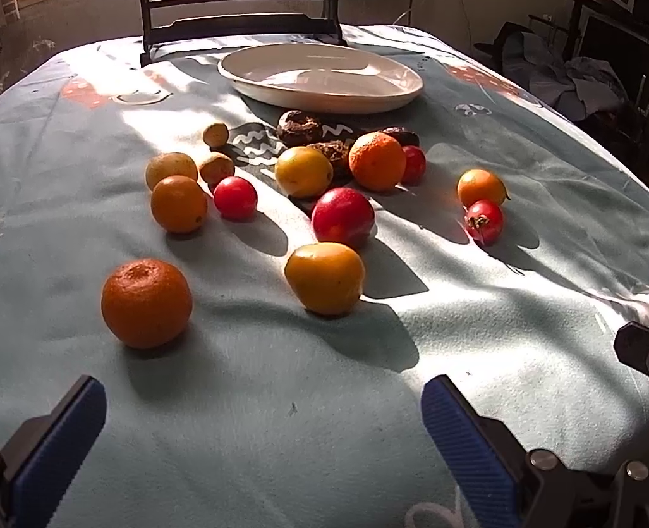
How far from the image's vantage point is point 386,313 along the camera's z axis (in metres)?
0.21

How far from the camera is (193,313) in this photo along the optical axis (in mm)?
199

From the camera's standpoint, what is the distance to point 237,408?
15.7 cm

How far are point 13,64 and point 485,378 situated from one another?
1507mm

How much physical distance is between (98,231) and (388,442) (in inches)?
8.97

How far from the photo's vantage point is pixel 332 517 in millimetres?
121

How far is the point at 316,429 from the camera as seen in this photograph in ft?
0.49

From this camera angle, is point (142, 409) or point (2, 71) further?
point (2, 71)

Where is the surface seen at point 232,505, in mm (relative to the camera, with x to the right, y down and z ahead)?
(-31, 90, 122)

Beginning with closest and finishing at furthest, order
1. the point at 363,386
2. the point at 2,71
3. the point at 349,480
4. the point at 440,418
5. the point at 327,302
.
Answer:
the point at 440,418, the point at 349,480, the point at 363,386, the point at 327,302, the point at 2,71

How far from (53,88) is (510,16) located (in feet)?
5.43

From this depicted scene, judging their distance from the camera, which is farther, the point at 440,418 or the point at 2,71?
the point at 2,71

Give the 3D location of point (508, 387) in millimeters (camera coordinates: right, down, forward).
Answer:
(94, 60, 173)

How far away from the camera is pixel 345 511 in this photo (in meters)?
0.12

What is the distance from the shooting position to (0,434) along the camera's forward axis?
12.4cm

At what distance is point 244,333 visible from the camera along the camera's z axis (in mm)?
193

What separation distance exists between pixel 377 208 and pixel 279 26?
0.53m

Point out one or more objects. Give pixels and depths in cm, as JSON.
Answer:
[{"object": "empty white plate", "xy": [320, 76], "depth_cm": 49.7}, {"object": "big orange", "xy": [146, 302], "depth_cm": 16.2}, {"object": "small red fruit", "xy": [485, 221], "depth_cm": 25.8}, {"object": "pale blue tablecloth", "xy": [263, 466], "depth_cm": 13.5}, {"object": "yellow-orange fruit", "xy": [325, 278], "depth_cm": 19.2}, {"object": "red apple", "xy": [342, 217], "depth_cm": 22.7}]
